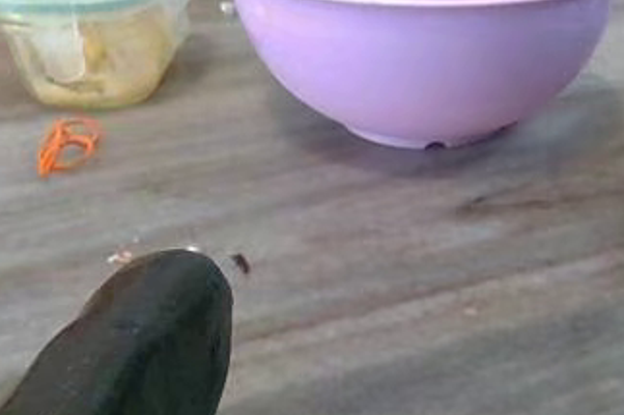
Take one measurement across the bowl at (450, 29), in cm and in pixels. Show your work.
Actual size: about 11.4 cm
Edges: (246, 29), (603, 29)
Size in the image = 603 - 246 = 357 px
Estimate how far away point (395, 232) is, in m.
0.234
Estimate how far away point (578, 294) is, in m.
0.209
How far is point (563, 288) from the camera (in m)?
0.211
